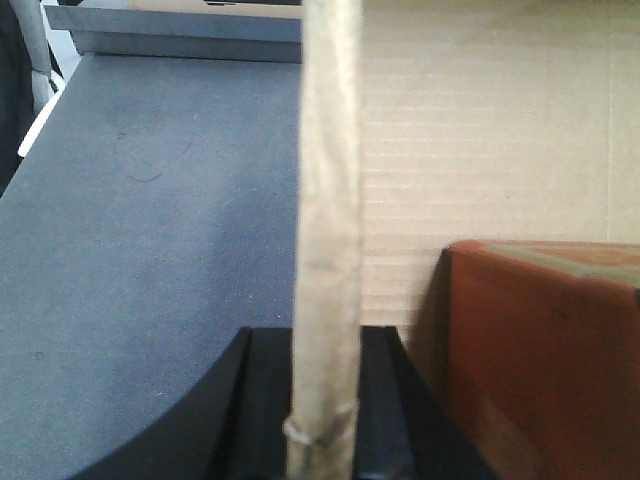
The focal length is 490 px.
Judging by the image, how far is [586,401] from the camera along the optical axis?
0.137 meters

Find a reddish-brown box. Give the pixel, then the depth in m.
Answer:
[540,370], 0.156 m

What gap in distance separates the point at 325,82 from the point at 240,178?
1.956ft

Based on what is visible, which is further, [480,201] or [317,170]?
[480,201]

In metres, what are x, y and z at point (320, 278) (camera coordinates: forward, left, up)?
(0.070, -0.002, -0.009)

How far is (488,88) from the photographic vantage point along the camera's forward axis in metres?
0.251

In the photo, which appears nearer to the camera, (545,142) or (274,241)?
(545,142)

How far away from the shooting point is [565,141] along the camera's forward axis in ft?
0.834

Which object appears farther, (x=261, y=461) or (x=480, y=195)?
(x=480, y=195)

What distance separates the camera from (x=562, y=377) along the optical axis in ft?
0.478

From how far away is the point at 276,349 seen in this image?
97 millimetres

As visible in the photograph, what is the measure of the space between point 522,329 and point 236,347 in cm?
10.8

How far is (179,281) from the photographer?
0.556 meters

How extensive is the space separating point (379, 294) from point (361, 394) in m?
0.159

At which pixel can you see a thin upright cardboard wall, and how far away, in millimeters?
[325, 199], 70 millimeters

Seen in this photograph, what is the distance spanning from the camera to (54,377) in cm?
48.1

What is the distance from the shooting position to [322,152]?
70mm

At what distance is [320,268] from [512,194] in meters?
0.207

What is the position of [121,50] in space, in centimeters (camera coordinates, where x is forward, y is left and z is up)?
(80.1, 30.0, 26.7)
